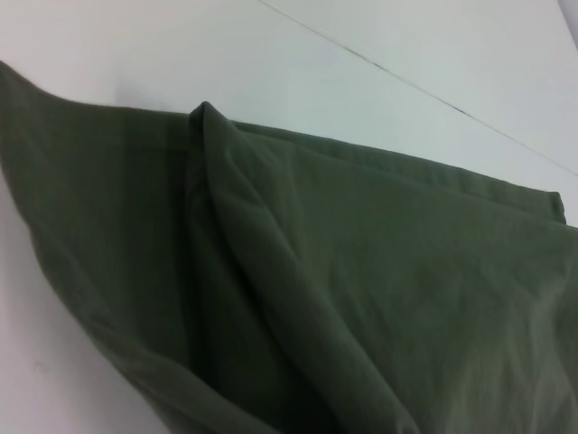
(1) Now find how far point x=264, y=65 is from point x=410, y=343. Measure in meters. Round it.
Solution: 0.18m.
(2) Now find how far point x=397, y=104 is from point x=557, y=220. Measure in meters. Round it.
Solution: 0.22m.
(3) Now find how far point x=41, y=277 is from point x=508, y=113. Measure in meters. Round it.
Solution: 0.50m.
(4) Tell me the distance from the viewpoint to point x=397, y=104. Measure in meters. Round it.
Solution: 0.41m.
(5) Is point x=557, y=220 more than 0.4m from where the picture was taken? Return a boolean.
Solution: True
